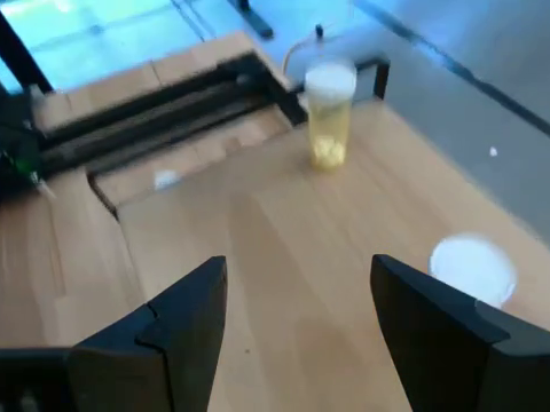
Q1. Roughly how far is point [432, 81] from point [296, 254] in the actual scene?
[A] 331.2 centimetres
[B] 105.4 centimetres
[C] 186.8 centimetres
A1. C

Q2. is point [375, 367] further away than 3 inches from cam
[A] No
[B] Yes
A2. B

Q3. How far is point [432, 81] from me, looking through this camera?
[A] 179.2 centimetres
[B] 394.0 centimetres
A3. A

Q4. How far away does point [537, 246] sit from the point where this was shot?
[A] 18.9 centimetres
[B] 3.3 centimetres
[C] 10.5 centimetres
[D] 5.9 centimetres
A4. A

